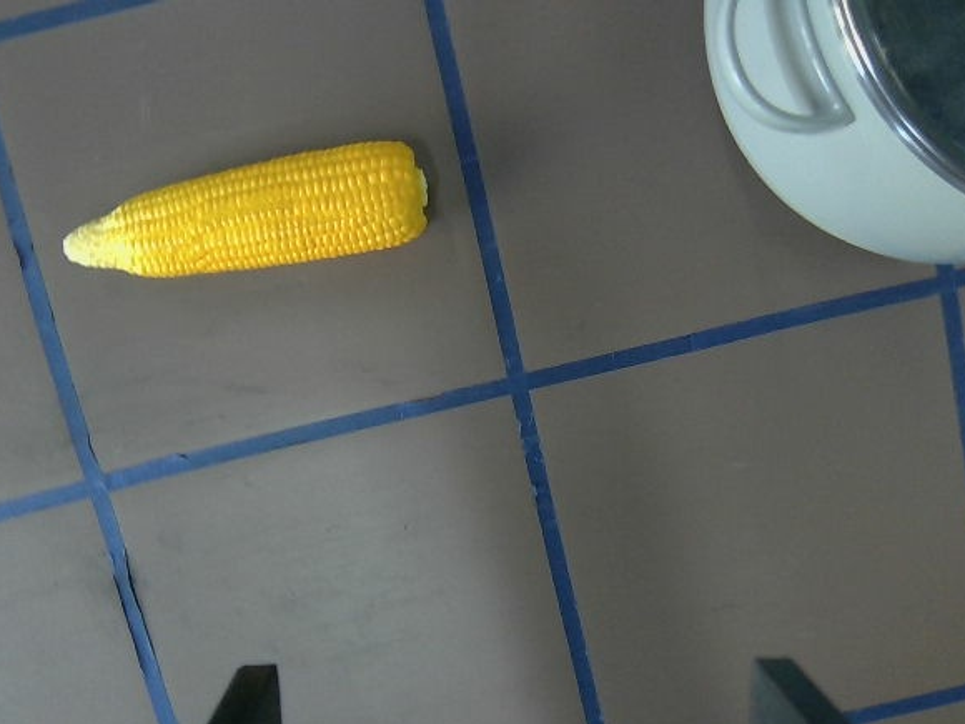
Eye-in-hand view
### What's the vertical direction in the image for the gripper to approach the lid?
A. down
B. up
B

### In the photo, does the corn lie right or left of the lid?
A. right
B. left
B

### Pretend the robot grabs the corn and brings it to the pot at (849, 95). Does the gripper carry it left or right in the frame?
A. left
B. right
B

